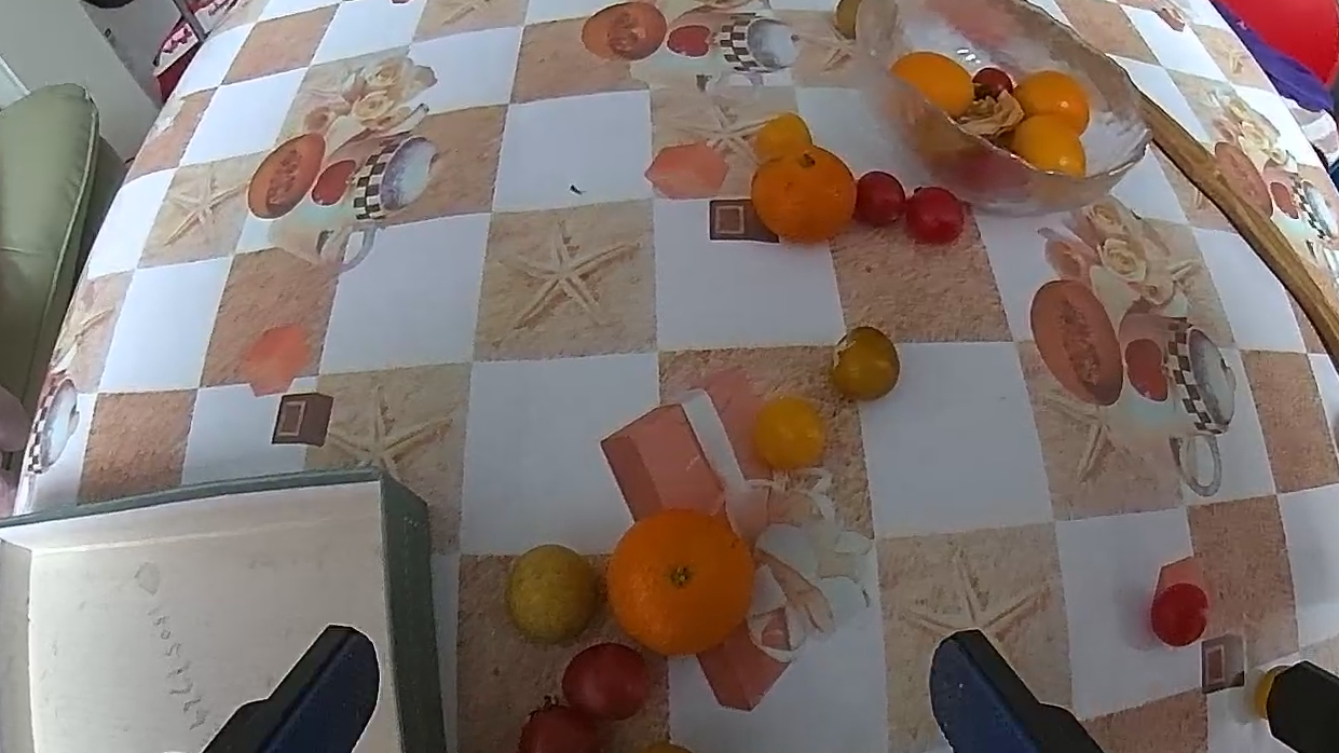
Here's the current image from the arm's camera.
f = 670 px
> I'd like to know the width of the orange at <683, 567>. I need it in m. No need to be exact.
Something like 0.04 m.
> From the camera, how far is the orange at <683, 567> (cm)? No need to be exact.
16 cm, roughly.
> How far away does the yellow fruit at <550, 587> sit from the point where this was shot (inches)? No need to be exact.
Its depth is about 7 in.
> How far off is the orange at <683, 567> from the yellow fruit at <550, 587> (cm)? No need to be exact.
They're about 4 cm apart.
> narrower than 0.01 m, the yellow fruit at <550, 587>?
No.
